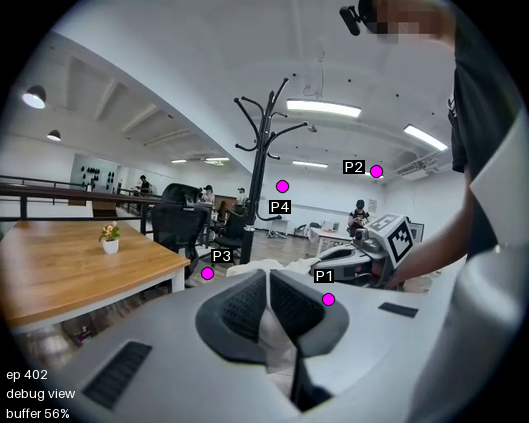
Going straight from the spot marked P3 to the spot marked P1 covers 7ft.
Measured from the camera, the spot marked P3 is 5ft away.
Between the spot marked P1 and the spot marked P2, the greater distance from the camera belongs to the spot marked P2.
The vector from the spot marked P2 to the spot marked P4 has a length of 13ft.
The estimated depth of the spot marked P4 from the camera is 17ft.
